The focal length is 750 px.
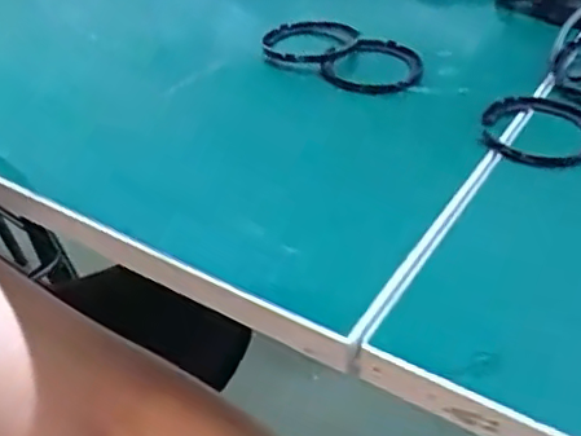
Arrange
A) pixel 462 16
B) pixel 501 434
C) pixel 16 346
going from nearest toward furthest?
pixel 501 434 → pixel 16 346 → pixel 462 16

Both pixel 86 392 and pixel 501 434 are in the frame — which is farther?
pixel 86 392

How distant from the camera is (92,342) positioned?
342mm

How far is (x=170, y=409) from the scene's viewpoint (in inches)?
13.56

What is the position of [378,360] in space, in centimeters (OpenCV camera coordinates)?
(2.7, 4.3, 23.1)

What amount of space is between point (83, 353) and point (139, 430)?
0.04 m

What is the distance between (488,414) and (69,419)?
0.635 ft

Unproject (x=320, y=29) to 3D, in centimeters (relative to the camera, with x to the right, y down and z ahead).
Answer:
(1.7, -10.6, 42.1)

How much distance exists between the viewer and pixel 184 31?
1.693ft

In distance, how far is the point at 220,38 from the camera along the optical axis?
509 millimetres

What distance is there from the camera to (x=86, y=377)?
1.091 ft

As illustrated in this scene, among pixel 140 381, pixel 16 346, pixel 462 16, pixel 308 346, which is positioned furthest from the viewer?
pixel 462 16

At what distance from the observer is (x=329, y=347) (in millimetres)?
241

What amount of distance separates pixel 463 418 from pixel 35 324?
0.19 meters

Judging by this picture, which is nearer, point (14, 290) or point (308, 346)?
point (308, 346)

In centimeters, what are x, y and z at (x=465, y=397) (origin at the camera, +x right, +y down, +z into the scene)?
(5.1, 5.2, 22.1)

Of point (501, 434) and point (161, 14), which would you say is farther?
point (161, 14)

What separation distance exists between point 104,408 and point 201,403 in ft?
0.16

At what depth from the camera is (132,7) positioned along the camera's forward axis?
510 millimetres

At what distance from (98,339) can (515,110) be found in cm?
22.1

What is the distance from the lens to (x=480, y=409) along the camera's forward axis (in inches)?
8.66

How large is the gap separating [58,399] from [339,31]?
238mm

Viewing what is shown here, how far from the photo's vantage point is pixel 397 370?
0.749 ft
